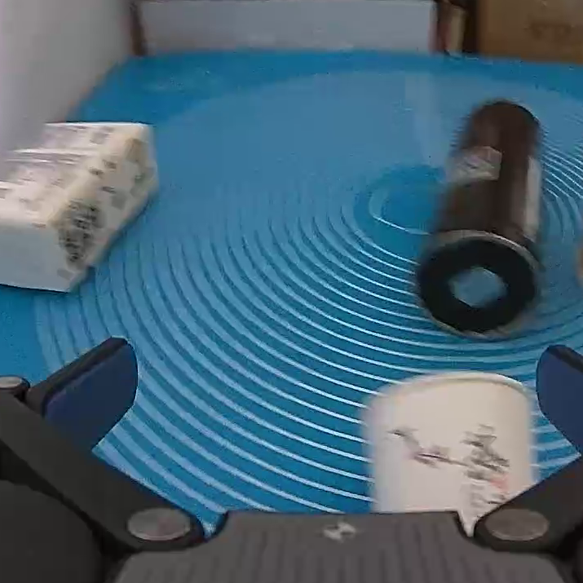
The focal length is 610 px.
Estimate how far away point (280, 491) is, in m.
0.231
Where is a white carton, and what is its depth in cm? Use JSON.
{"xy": [38, 226], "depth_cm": 30.1}
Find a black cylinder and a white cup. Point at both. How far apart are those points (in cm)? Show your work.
Black cylinder: at (478, 271), depth ≈ 29.2 cm
White cup: at (451, 443), depth ≈ 18.4 cm
Offset across the image ≈ 5.4 cm
Depth offset = 29.2 − 18.4 = 10.8 cm
Distance = √(offset across the image² + depth offset²) = √(5.4² + 10.8²) = 12.1 cm
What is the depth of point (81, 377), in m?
0.111
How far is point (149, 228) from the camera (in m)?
0.393
